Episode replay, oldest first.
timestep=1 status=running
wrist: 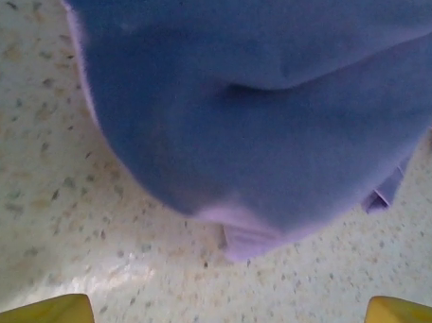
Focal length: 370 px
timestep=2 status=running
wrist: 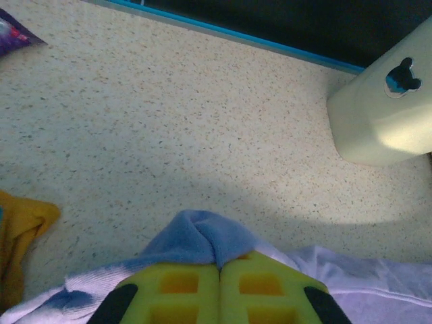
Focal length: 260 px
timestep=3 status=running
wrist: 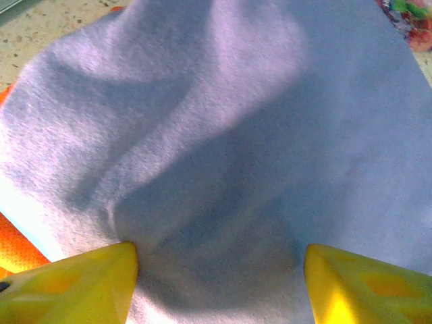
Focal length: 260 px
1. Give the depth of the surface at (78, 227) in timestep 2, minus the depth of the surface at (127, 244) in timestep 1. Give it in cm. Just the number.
11
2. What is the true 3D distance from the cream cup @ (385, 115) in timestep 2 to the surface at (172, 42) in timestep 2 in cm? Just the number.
29
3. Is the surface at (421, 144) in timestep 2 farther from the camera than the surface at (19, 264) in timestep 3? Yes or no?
Yes
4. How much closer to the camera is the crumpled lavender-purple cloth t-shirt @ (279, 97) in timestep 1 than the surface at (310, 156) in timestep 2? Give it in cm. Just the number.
25
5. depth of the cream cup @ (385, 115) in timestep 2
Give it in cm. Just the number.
34
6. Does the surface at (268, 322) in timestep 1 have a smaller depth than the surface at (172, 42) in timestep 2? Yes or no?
Yes
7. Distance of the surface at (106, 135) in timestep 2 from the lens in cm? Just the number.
27
